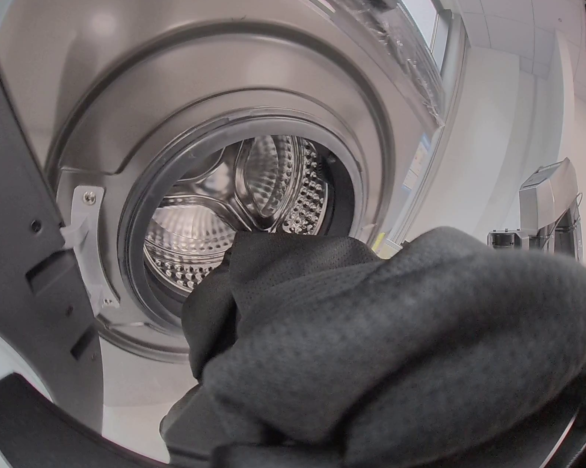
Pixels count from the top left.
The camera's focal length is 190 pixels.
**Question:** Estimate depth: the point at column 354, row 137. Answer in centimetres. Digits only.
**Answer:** 20.9

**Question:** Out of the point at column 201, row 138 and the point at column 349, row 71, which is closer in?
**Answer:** point at column 201, row 138

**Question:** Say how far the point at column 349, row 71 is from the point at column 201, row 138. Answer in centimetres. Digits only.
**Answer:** 15.9

